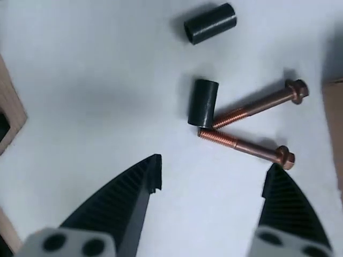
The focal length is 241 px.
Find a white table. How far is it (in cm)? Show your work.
Location: (96, 80)
Endpoints: (22, 128), (327, 128)
Size in pixels = 327 − 22 = 305 px
True size ≈ 23.3 cm
Depth = focal length × true size ÷ size in pixels = 241 × 23.3 ÷ 305 = 18.4 cm
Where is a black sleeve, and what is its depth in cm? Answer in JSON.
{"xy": [203, 101], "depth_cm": 17.0}
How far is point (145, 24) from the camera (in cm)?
17.0
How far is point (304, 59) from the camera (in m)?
0.19
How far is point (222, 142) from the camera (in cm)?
18.0
